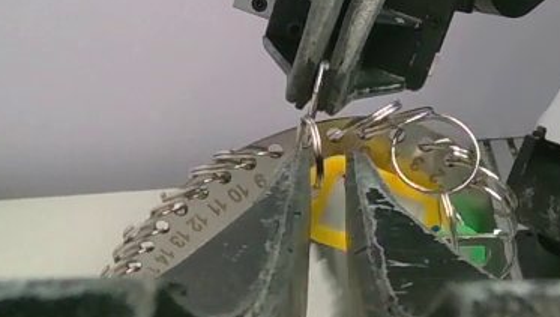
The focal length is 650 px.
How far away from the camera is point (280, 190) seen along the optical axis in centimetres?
11.9

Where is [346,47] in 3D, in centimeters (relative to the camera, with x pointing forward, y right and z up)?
(16.1, 1.7, 2.8)

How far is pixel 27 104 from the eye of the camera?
0.890 meters

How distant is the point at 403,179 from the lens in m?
0.147

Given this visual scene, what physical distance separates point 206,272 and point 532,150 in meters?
0.444

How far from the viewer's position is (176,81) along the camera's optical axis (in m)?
0.842

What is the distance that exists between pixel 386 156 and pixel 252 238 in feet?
0.223

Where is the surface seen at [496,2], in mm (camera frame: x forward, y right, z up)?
(327, 114, 82)

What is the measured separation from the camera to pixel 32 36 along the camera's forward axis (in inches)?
33.18

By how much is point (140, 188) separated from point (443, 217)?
80.6 cm

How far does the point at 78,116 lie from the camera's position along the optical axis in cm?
88.6

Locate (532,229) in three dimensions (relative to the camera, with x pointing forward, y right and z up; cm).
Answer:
(48.5, 19.3, -5.4)

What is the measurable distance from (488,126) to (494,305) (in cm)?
82.0

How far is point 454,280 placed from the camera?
0.079 metres

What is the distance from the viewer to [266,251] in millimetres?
92

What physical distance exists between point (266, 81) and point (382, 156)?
0.676 m

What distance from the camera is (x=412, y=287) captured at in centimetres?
7.6

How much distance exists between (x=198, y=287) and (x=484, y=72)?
758mm
